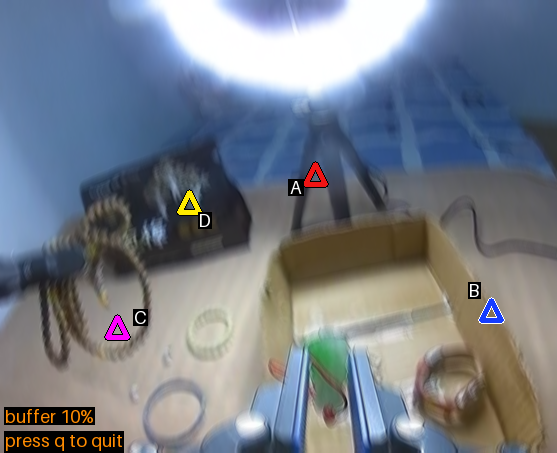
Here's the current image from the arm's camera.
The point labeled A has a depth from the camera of 62 centimeters.
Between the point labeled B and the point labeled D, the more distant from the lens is the point labeled D.
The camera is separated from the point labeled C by 42 centimeters.
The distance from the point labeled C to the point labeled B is 44 centimeters.
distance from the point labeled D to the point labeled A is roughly 25 centimeters
